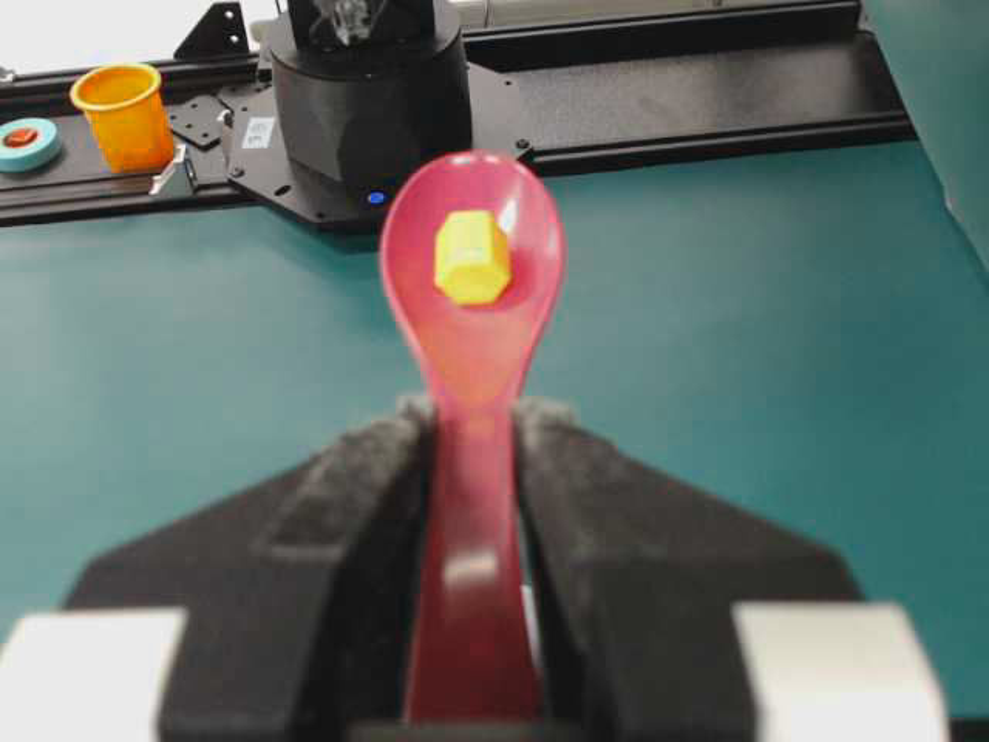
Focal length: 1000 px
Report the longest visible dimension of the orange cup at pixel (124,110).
Approximately 2.8 inches.
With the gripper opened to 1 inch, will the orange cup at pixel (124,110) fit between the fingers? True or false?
false
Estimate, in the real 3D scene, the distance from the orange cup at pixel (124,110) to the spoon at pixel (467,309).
Around 20.9 inches.
